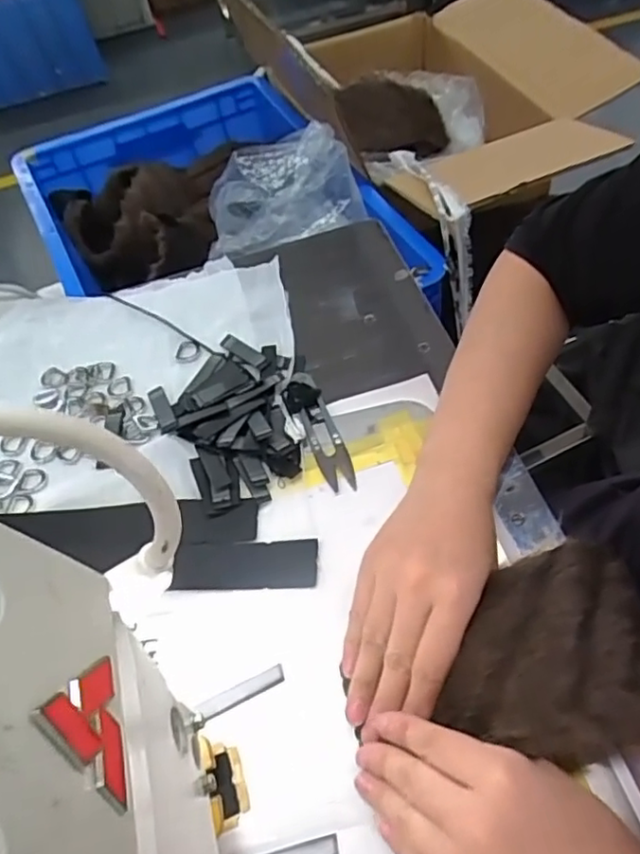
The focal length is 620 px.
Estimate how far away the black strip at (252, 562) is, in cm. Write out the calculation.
Opposite edges: (173, 569), (317, 563)
Physical span ≈ 9.0 cm
Apparent span = √((317 − 173)² + (569 − 563)²) = 144 px
Distance from the camera = focal length × physical span ÷ apparent span = 620 × 9.0 ÷ 144 = 38.8 cm
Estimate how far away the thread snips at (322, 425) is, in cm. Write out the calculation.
Opposite edges: (298, 371), (354, 490)
Physical span ≈ 9.4 cm
Apparent span = √((354 − 298)² + (490 − 371)²) = 132 px
Distance from the camera = focal length × physical span ÷ apparent span = 620 × 9.4 ÷ 132 = 44.2 cm
